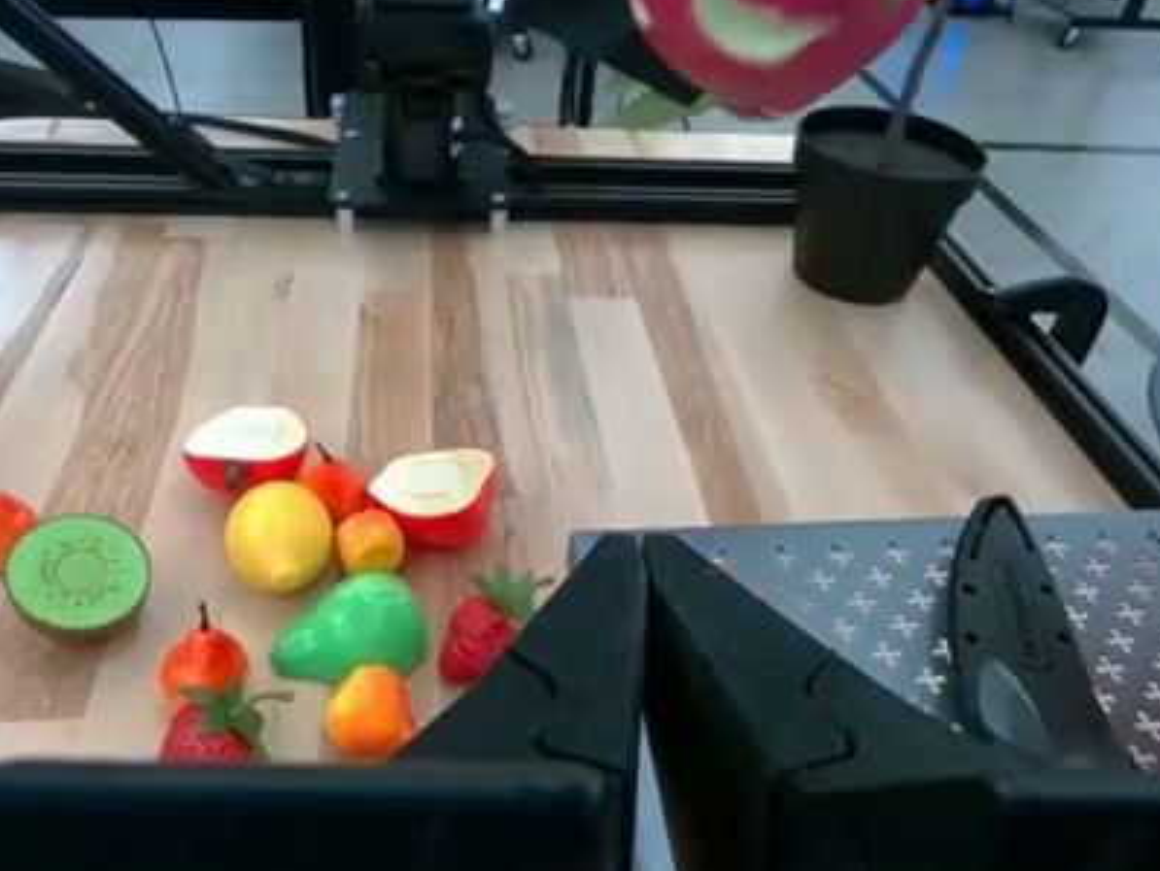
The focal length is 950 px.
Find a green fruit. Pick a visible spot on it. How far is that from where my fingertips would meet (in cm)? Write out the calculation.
Where the fingertips would meet: pixel (643, 573), depth ~ 10.9 cm
Green fruit: pixel (359, 627), depth ~ 36.7 cm
Ahead = object depth - fingertip depth = 36.7 - 10.9 = 25.8 cm
Right of the fingertips ~ -8.5 cm
Down from the fingertips ~ 6.5 cm
Distance = sqrt(ahead**2 + right**2 + down**2) = sqrt(25.8**2 + (-8.5)**2 + 6.5**2) = 27.9 cm
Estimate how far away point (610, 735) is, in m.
0.06
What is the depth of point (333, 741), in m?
0.33
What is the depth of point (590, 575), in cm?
9.1
